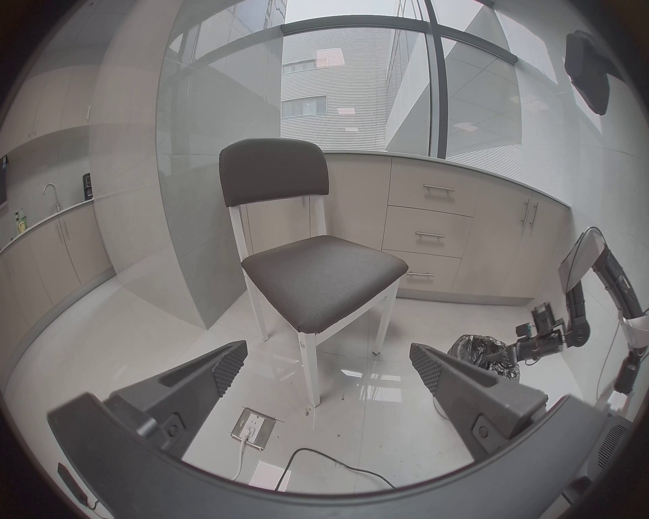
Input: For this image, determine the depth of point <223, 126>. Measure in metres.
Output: 0.647
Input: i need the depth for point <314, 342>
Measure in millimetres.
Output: 331
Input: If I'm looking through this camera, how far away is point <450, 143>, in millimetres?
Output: 897
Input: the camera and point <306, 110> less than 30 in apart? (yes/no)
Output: No
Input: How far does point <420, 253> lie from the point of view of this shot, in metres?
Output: 0.839
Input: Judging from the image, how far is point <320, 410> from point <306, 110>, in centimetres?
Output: 179.8
